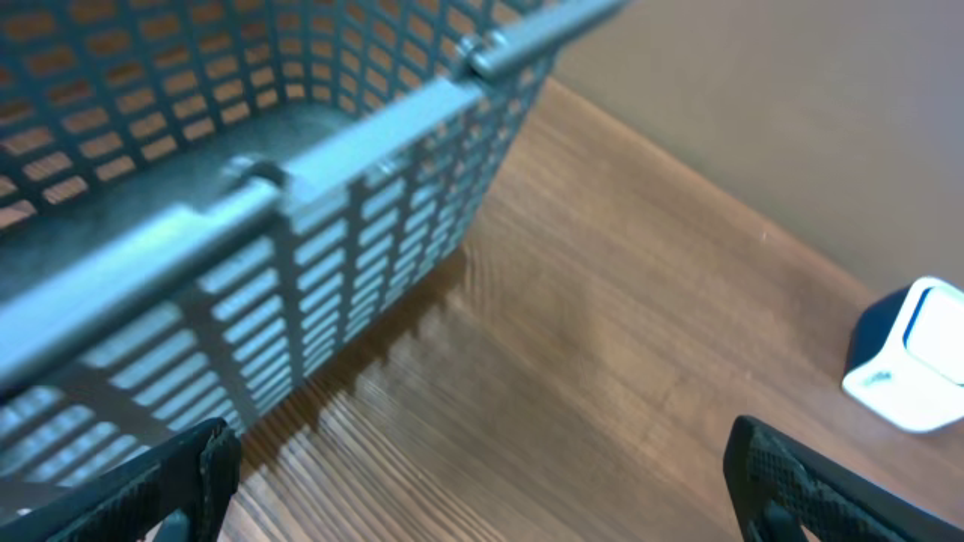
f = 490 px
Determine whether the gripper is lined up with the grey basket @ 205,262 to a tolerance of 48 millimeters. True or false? false
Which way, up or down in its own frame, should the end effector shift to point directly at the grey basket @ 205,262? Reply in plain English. In the end effector's frame, the vertical direction toward the grey basket @ 205,262 is up.
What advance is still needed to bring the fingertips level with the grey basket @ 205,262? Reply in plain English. Measured along the approach axis, the fingertips are short of the grey basket @ 205,262 by 3.8 centimeters.
